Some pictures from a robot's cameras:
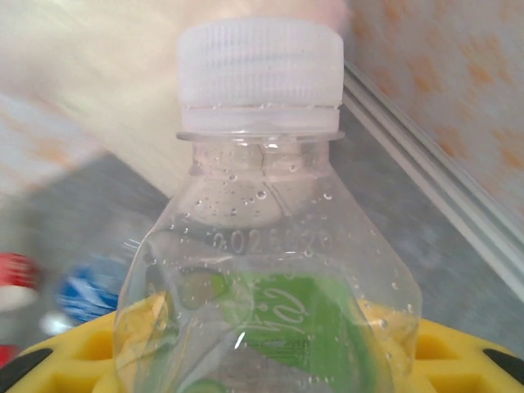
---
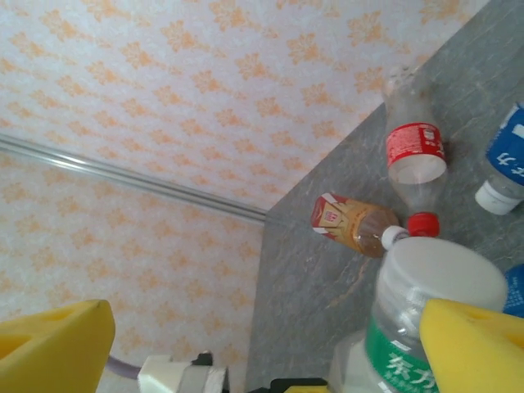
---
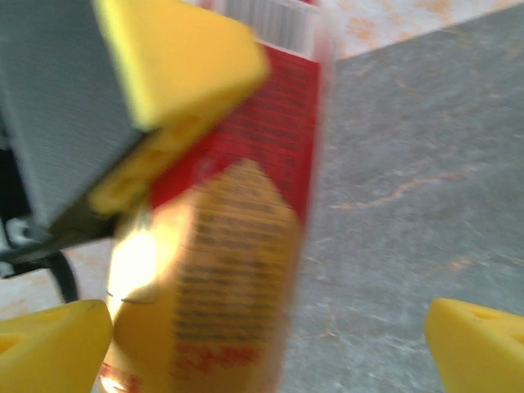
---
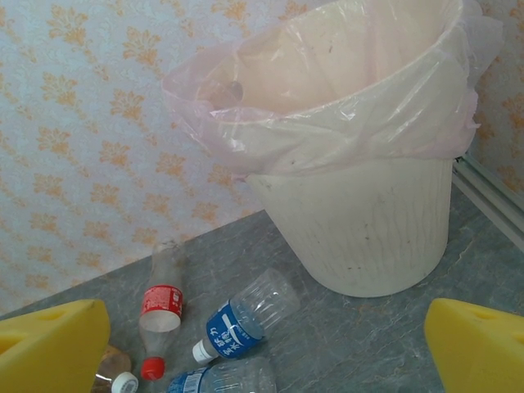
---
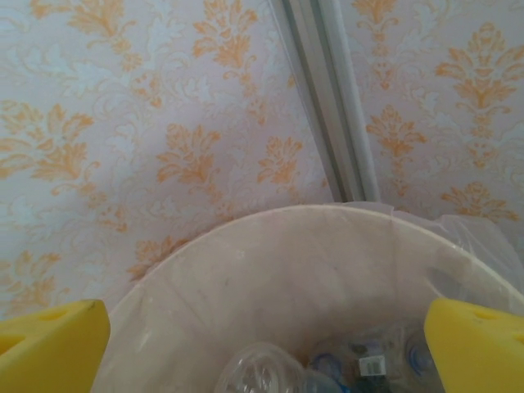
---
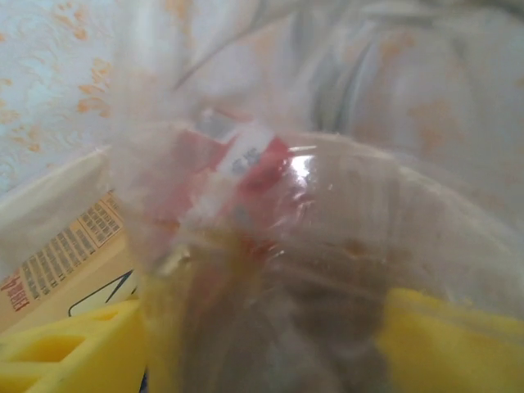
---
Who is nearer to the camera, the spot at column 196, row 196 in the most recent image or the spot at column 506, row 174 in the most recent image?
the spot at column 196, row 196 in the most recent image

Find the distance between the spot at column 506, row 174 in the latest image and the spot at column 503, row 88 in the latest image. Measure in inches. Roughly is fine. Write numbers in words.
three inches

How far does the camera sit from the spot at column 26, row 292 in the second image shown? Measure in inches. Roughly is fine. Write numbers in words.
twenty-eight inches

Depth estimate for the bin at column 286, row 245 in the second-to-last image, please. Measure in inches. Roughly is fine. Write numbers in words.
nine inches

